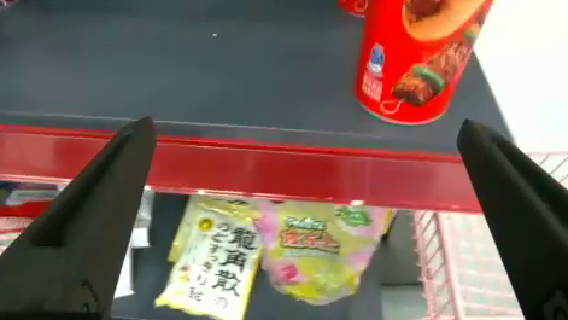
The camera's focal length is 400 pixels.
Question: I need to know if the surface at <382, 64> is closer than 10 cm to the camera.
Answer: no

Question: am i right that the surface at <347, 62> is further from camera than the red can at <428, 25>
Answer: yes

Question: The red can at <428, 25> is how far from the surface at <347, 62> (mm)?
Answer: 99 mm

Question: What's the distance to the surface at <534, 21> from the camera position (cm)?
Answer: Estimated at 191.8 cm.

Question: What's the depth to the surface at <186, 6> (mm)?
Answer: Around 360 mm.

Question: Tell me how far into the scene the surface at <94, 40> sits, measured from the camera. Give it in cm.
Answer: Its depth is about 32.1 cm.

